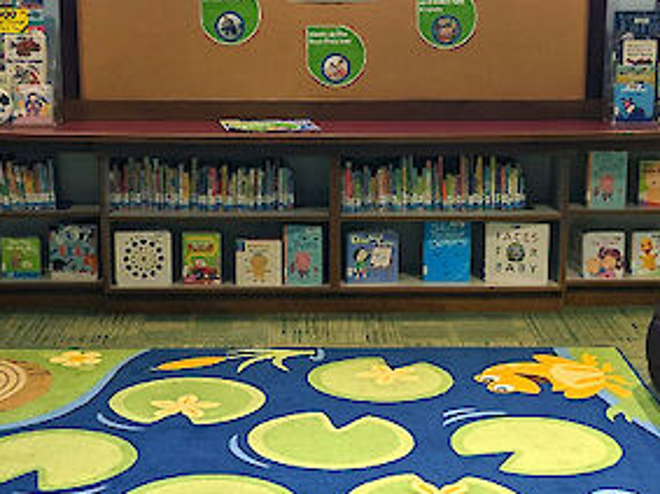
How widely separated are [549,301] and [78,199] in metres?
2.15

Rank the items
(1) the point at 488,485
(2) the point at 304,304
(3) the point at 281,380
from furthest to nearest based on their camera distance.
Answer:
(2) the point at 304,304
(3) the point at 281,380
(1) the point at 488,485

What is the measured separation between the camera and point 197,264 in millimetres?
5927

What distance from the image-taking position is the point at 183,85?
6032 mm

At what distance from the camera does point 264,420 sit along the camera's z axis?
4.57 metres

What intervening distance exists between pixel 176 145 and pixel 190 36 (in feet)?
1.83

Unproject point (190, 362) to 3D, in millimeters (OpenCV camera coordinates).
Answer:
(-538, 445, 5218)

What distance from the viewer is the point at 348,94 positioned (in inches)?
239

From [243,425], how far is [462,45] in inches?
89.4

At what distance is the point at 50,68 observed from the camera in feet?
19.7

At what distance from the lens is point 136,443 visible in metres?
4.37

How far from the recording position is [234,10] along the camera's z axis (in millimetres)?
5973

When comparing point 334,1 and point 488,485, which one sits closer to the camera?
point 488,485

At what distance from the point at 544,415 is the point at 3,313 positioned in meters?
2.54

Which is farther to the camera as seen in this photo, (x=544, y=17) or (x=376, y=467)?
(x=544, y=17)

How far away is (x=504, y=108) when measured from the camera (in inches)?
238

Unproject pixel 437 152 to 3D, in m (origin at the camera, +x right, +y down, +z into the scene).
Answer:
(0.47, -0.41, 5.90)

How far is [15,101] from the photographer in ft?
19.3

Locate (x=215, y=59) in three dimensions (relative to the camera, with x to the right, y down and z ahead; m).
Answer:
(-0.51, -0.83, 6.02)

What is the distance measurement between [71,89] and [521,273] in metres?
2.15

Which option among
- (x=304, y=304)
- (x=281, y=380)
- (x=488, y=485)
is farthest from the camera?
(x=304, y=304)

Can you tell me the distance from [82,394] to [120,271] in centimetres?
116
